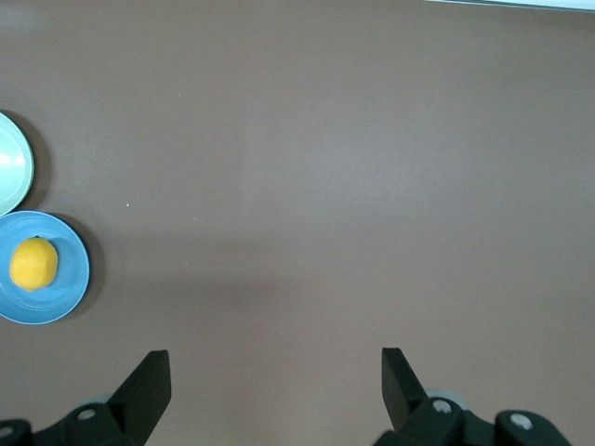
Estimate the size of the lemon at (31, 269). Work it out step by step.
True size ≈ 8.7 cm
Edge pixels: (22, 288), (47, 239)
Apparent size = √((47 - 22)² + (288 - 239)²) = 55 px
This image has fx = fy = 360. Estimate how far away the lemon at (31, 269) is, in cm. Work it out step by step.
Distance from the camera = focal length · true size / apparent size = 360 · 8.7 / 55 = 56.9 cm
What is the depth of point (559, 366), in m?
0.652
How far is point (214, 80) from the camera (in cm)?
61.2
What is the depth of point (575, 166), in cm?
62.3
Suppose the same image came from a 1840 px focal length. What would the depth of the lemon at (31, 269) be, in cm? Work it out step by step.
Distance from the camera = focal length · true size / apparent size = 1840 · 8.7 / 55 = 291.1 cm
